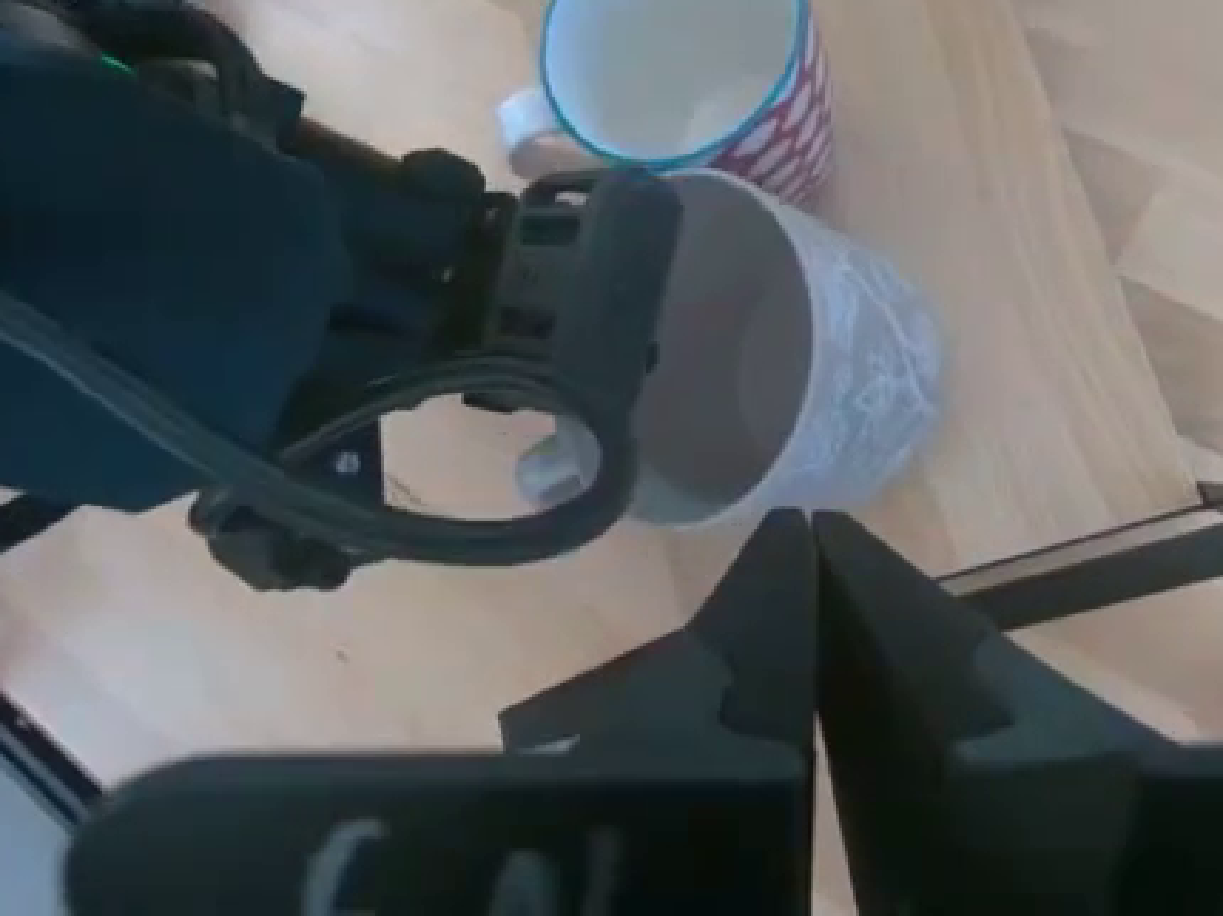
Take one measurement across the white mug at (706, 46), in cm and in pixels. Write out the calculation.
Actual size ≈ 8.7 cm
Edges: (545, 33), (820, 56)
Apparent size = √((820 - 545)² + (56 - 33)²) = 276 px
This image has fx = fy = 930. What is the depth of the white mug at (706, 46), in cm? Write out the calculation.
Distance = focal length × actual size / apparent size = 930 × 8.7 / 276 = 29.3 cm
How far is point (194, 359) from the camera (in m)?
0.138
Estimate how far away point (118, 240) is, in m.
0.127
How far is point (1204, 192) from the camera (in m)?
0.371
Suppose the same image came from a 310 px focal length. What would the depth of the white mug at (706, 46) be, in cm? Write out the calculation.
Distance = focal length × actual size / apparent size = 310 × 8.7 / 276 = 9.8 cm
